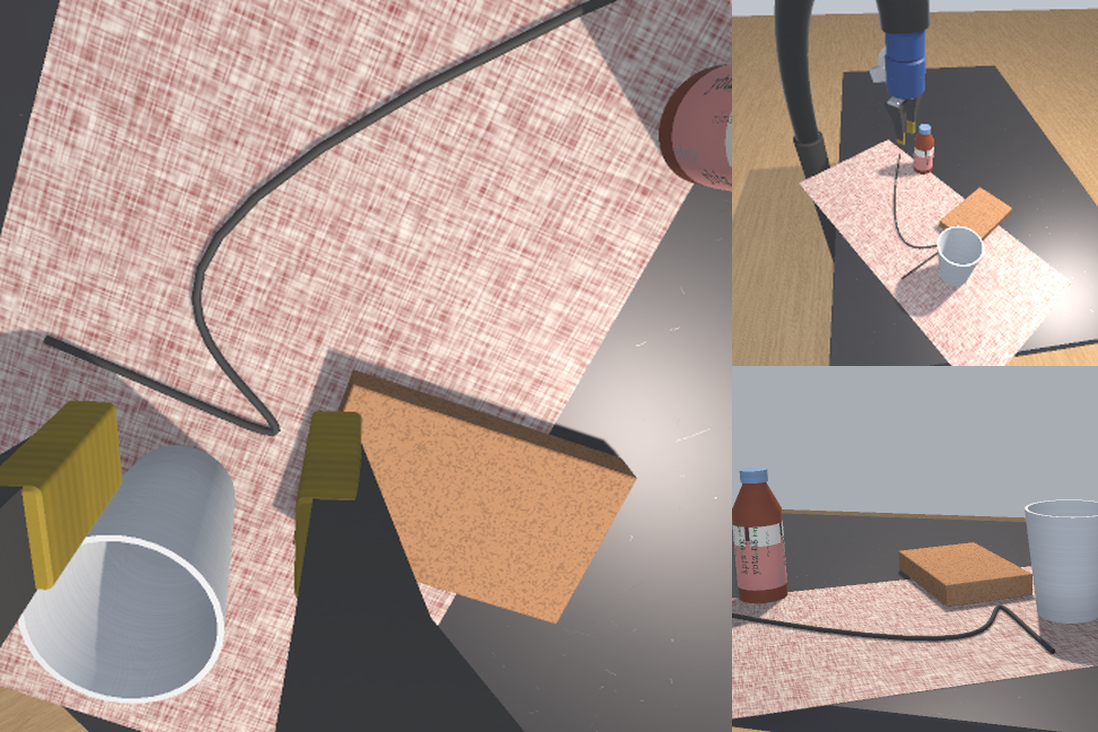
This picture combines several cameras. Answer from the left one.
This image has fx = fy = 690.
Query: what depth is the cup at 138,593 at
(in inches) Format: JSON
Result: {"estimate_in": 14.3}
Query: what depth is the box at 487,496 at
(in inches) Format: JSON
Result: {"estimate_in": 14.7}
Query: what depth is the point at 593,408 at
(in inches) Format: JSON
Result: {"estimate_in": 15.1}
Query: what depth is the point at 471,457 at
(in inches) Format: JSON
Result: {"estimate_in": 14.4}
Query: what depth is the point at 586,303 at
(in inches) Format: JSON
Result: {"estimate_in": 14.3}
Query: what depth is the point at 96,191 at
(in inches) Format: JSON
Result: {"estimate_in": 13.4}
